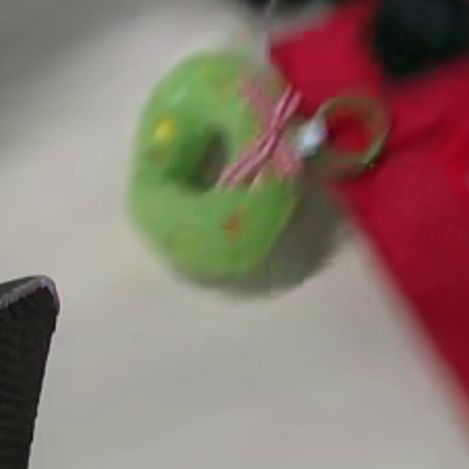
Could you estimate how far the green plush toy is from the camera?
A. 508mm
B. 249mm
B.
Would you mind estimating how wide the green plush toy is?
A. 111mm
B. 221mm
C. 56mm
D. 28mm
C.
